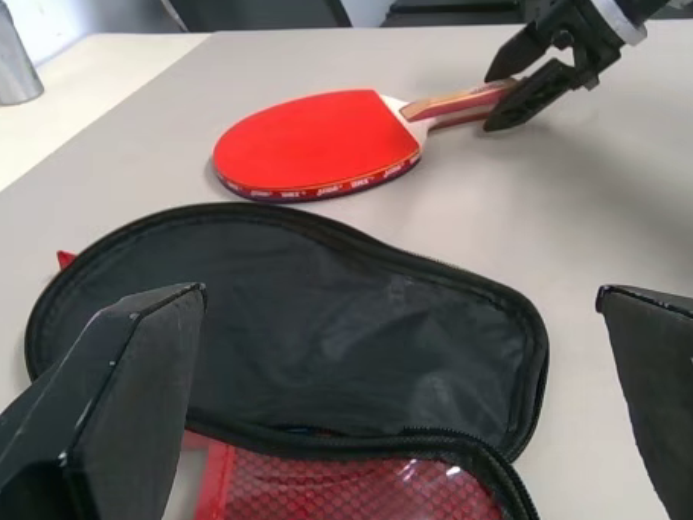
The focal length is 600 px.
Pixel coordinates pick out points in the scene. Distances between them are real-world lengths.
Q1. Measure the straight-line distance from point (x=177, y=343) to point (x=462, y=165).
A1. approx. 36.0 centimeters

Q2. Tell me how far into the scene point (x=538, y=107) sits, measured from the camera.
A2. approx. 43.0 centimeters

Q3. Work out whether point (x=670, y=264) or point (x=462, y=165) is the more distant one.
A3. point (x=462, y=165)

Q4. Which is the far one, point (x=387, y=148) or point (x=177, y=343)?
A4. point (x=387, y=148)

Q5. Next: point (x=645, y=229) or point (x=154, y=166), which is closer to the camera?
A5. point (x=645, y=229)

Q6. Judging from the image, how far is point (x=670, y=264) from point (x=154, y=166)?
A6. approx. 36.6 centimeters

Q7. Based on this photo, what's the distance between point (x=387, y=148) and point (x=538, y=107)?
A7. approx. 11.3 centimeters

